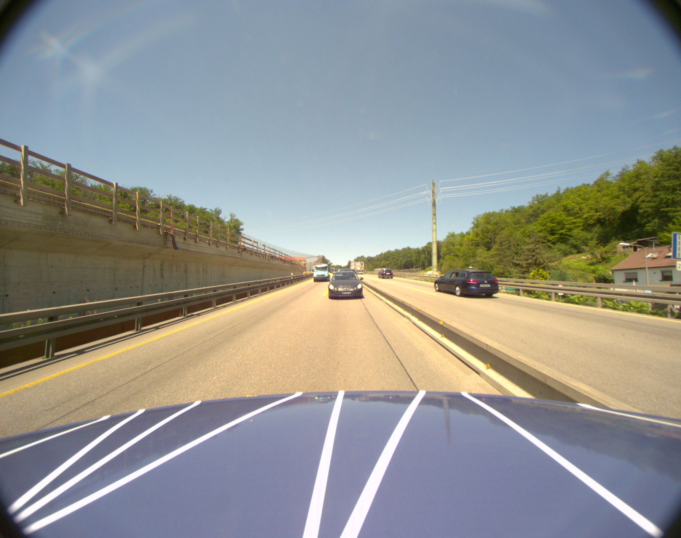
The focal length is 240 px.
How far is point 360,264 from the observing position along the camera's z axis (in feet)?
234

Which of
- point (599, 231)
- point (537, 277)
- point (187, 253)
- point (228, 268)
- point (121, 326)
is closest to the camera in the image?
point (121, 326)

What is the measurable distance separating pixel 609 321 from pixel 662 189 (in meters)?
59.7

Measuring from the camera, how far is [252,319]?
27.0 ft

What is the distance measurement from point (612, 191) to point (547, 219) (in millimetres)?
15094

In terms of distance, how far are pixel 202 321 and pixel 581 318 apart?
12.5 m

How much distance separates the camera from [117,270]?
429 inches

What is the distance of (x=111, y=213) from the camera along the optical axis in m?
9.36

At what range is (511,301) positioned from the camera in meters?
11.5

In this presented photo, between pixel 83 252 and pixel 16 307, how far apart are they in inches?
97.2

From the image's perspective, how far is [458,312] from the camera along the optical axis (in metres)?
8.98

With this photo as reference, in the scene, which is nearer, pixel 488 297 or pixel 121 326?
pixel 121 326

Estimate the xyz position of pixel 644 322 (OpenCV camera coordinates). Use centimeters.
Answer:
(888, 151, 703)

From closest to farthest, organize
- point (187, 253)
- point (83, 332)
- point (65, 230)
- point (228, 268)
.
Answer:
point (83, 332) → point (65, 230) → point (187, 253) → point (228, 268)

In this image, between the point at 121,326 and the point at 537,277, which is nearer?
the point at 121,326

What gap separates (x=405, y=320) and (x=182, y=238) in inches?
528

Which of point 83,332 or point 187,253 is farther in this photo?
point 187,253

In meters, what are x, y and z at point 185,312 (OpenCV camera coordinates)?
(-5.66, 1.47, 8.68)

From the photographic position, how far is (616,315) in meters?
7.97

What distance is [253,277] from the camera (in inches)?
1126

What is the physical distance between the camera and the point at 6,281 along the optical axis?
287 inches

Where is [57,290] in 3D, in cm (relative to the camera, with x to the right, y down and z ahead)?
(-1022, 66, 859)

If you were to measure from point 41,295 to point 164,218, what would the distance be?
5545 millimetres
